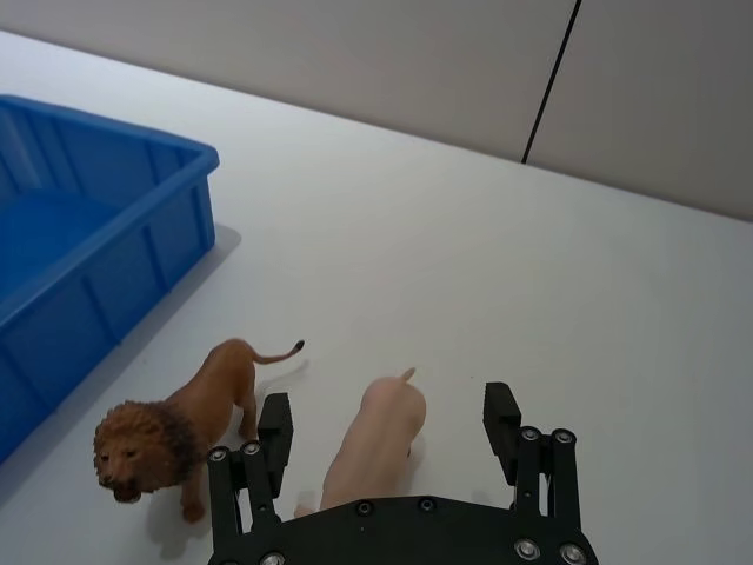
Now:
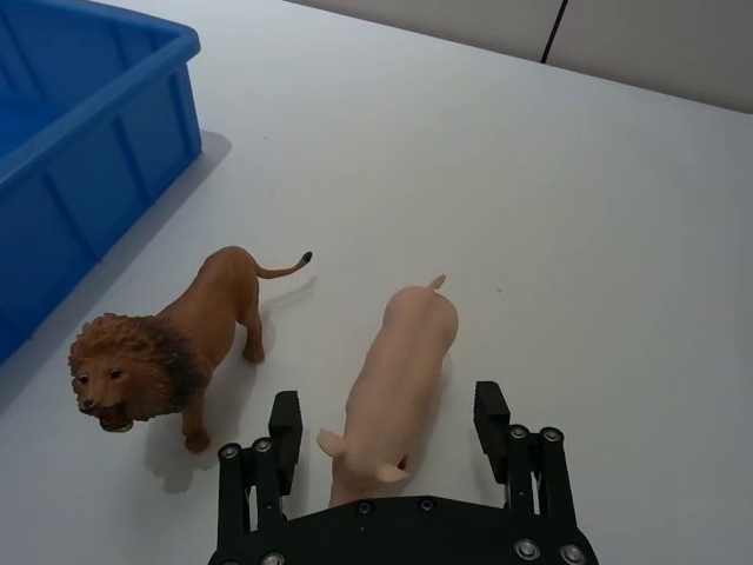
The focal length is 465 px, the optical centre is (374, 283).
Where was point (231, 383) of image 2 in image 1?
hidden
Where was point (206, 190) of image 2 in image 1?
[216, 279]
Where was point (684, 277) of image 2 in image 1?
[643, 366]
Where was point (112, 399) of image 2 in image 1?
[126, 475]
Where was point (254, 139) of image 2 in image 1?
[261, 233]
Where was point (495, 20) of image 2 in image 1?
[480, 127]
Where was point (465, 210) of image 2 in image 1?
[445, 300]
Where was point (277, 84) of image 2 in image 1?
[284, 182]
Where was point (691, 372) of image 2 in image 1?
[645, 458]
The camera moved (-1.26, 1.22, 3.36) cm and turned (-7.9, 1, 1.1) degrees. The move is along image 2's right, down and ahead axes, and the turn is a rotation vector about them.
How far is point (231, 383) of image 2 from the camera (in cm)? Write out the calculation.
Match in image 1: hidden, so can't triangulate
Depth ≈ 19.6 cm
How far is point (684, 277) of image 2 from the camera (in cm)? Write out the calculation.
Match in image 1: (643, 366)
Lens distortion: small
With the camera's turn undone = (643, 366) rotated by (7.9, -1, -1.1) degrees = (630, 296)
Disparity in x = 630 - 684 = -54 px
Pixels from centre = 630 - 374 = 256 px
Depth = (focal length × move right - pixels from centre × move ahead) / disparity = (465 × (-1.26) - 256 × 3.36) / (-54) = (-585.9 - 860.16) / (-54) = -1446.06 / (-54) = 26.8 cm
